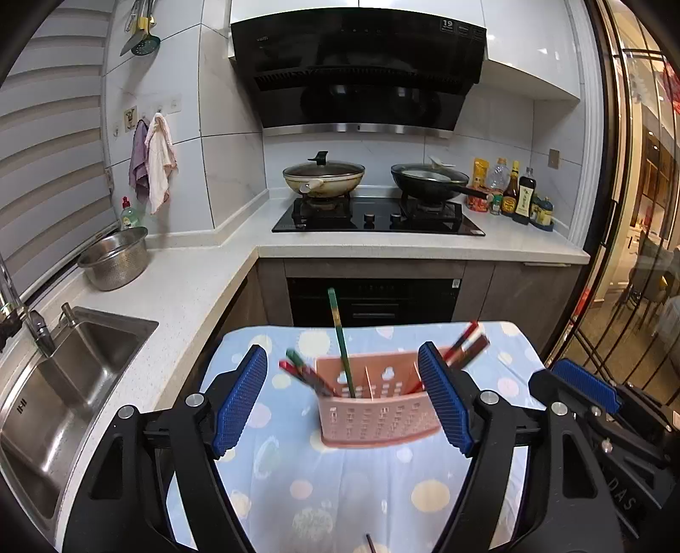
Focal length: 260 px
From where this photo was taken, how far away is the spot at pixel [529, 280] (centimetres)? ~80.0 centimetres.
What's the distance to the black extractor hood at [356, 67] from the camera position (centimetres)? ~71.2 centimetres.
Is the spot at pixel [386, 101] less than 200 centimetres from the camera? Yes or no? Yes.
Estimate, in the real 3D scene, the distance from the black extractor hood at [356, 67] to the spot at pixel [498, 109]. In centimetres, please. ~79.7 centimetres.
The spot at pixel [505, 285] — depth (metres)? ~0.816 metres.
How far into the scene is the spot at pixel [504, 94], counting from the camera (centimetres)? ~90.2 centimetres.
